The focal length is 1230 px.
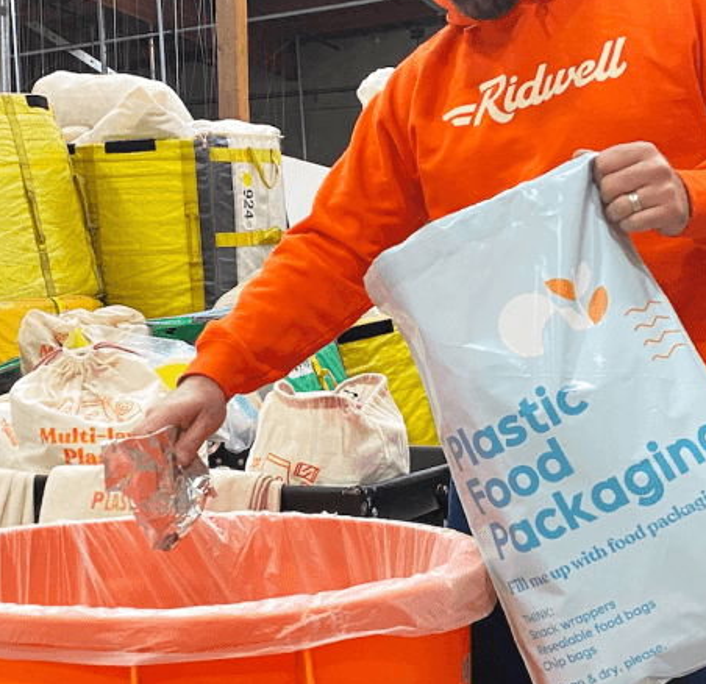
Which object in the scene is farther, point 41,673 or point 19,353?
point 19,353

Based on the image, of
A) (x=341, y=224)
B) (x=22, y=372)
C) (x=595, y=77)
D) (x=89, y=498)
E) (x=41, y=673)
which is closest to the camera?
(x=41, y=673)

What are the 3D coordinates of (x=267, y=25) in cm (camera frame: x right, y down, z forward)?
(-93, -346, 1339)

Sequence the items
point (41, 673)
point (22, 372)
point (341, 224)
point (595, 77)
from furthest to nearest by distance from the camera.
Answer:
1. point (22, 372)
2. point (341, 224)
3. point (595, 77)
4. point (41, 673)

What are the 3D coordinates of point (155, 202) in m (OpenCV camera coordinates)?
(-0.63, -0.44, 3.88)

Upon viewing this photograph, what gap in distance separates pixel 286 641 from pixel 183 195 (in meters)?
2.94

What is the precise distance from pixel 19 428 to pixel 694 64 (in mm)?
1552

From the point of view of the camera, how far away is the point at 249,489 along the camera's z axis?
2087 millimetres

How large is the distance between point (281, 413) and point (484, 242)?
111cm

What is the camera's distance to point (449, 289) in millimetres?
1209

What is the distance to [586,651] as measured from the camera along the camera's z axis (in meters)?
1.16

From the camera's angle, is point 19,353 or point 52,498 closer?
point 52,498

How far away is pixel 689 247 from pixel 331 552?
61 centimetres

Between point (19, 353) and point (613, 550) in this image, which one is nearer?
point (613, 550)

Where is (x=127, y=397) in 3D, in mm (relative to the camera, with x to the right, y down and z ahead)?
(-450, 110, 2446)

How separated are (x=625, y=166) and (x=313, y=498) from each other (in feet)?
3.47

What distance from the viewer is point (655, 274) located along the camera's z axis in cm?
135

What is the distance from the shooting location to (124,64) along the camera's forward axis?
1328 centimetres

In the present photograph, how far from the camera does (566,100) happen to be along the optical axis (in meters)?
1.39

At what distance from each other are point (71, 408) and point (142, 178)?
1595 millimetres

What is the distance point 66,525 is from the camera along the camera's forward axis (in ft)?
5.18

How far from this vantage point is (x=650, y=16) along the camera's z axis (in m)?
1.37

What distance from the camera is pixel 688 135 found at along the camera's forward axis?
4.47 feet
